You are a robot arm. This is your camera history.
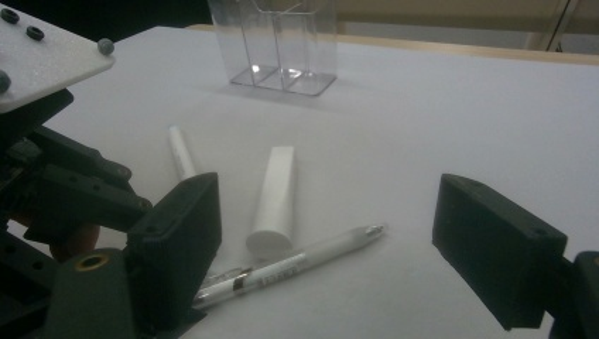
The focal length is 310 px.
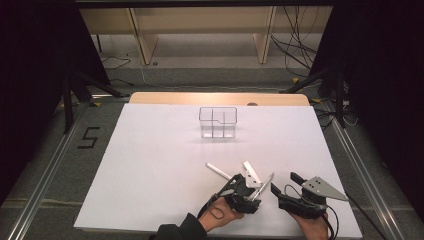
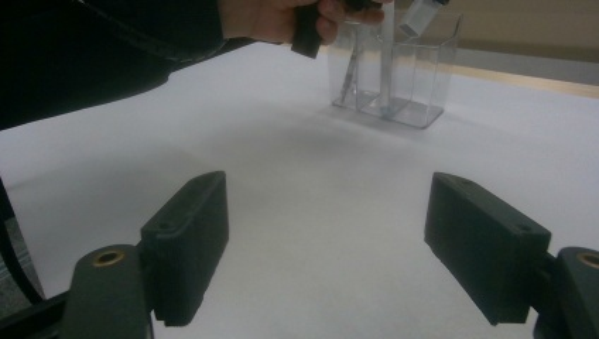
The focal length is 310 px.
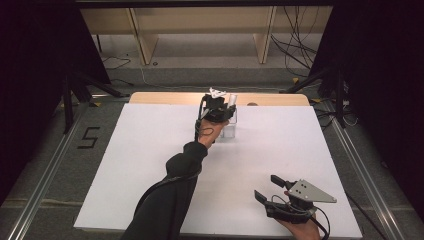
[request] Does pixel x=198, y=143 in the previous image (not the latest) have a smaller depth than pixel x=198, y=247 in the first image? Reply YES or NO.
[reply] NO
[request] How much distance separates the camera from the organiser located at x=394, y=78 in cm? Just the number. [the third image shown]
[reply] 31.4
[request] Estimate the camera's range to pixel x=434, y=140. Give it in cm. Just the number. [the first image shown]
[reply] 26.0
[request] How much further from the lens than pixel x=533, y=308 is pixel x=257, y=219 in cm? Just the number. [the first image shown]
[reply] 11.4
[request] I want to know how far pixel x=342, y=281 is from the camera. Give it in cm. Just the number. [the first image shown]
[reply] 17.1
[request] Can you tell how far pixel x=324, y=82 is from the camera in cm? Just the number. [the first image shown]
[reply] 34.3
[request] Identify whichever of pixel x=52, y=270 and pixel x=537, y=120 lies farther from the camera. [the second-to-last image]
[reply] pixel x=537, y=120
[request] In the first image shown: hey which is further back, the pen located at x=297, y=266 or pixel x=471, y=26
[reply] pixel x=471, y=26
